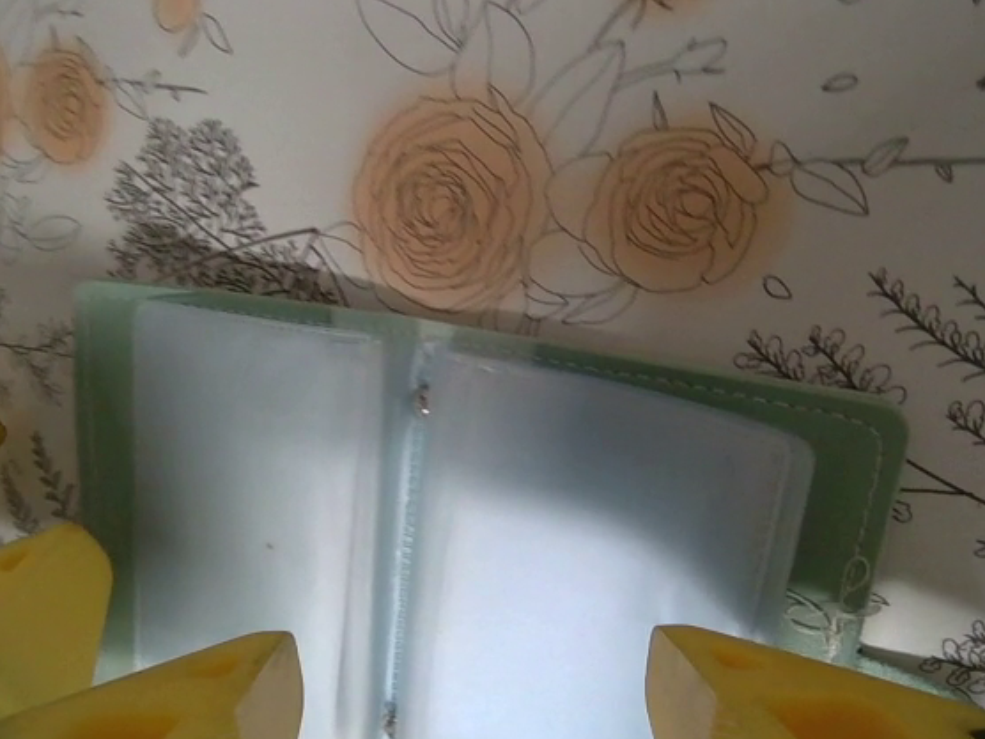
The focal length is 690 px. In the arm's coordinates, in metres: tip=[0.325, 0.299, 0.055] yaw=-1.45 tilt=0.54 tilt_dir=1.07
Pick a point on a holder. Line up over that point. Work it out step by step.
Holder: pixel (603, 555)
Going straight down, the gripper lands at: (557, 570)
Gap right in the image ≈ 0.008 m
Gap up in the image ≈ 0.004 m
Image right, in the arm's axes = (cos(yaw), sin(yaw)) = (cos(-1.45), sin(-1.45)) = (0.121, -0.993)
Image up, in the arm's axes = (-sin(yaw), cos(yaw)) = (0.993, 0.121)
Move = gap right × image right + gap up × image up = 0.008 × (0.121, -0.993) + 0.004 × (0.993, 0.121) = (0.005, -0.007) m
Goal = tip + move = (0.325, 0.299) + (0.005, -0.007) = (0.330, 0.292) m
Distance to move = √(0.005² + (-0.007)²) = 0.009 m
Lined up to begin with (within 0.02 m)? 0.009 < 0.02, so yes
